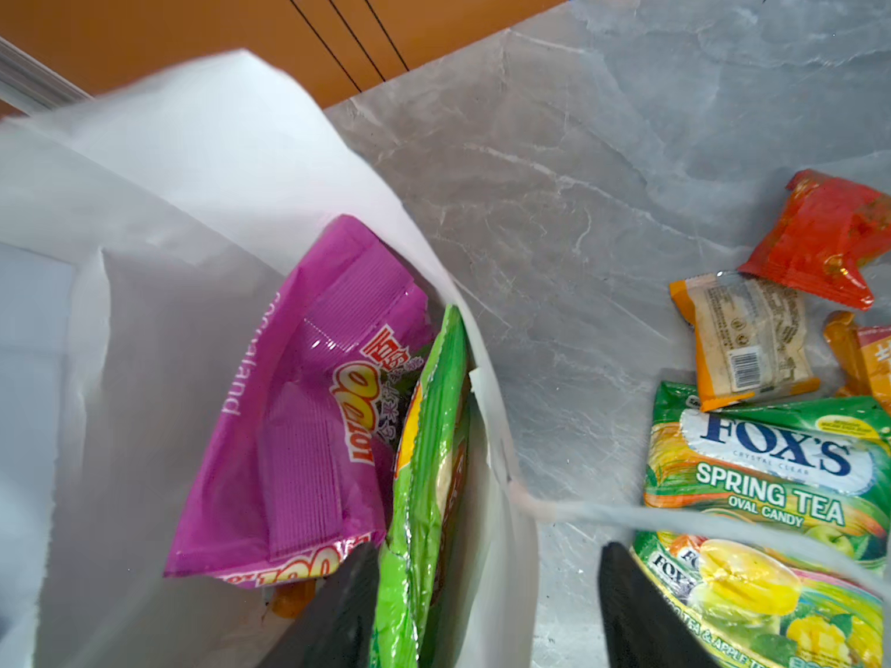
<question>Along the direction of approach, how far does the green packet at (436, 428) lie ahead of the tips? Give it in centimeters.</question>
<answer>4.3</answer>
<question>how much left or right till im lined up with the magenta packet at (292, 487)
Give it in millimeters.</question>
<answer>left: 66</answer>
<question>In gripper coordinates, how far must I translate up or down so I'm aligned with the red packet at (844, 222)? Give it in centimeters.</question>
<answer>up: 4.1</answer>
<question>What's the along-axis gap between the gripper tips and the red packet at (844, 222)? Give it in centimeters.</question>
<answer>17.4</answer>
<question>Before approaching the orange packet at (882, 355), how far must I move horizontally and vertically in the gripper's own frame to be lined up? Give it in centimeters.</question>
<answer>right: 23.6 / down: 2.5</answer>
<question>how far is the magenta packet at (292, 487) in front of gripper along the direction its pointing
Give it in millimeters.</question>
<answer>39</answer>
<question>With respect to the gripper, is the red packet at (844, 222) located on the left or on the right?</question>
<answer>right</answer>
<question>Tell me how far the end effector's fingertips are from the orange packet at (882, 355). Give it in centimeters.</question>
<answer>27.4</answer>
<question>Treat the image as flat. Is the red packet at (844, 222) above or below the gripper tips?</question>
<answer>above</answer>
